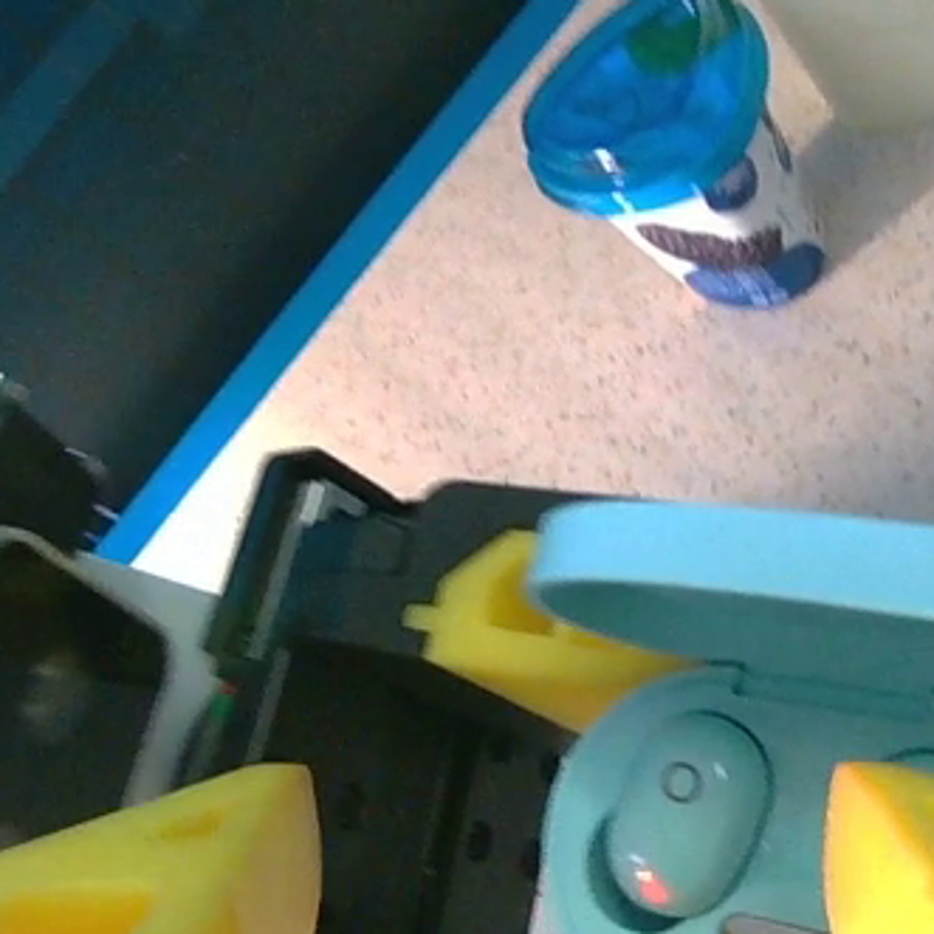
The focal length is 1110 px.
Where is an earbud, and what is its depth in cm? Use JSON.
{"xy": [692, 811], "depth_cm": 11.9}
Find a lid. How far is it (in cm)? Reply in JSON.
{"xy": [873, 605], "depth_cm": 8.9}
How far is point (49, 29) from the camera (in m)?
0.57
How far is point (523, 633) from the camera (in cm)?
14.1
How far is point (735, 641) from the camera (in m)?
0.12
